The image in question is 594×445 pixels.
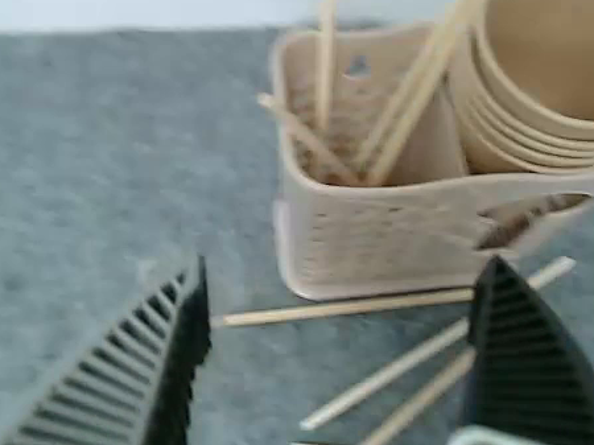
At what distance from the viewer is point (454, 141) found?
0.265m

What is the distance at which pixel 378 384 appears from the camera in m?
0.347

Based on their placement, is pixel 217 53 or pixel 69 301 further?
pixel 217 53

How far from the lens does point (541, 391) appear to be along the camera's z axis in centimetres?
9.0

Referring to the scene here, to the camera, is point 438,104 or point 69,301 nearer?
point 438,104

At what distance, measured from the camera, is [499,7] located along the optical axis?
24.2 centimetres

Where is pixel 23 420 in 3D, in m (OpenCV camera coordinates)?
(-0.038, 0.028, 0.083)

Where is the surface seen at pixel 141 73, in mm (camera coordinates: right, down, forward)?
(-111, -107, 419)

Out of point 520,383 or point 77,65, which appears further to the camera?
point 77,65

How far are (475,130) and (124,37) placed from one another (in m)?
0.287

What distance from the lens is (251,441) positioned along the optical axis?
0.329 m

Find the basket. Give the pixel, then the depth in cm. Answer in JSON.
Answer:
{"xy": [437, 219], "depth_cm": 27.5}

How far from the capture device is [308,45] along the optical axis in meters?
0.270

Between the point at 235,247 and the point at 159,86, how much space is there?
0.135 metres

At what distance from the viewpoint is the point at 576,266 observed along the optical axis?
0.383m

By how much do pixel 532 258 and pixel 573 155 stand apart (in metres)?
0.157

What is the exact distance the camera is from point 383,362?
0.352m

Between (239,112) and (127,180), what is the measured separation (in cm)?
9.0
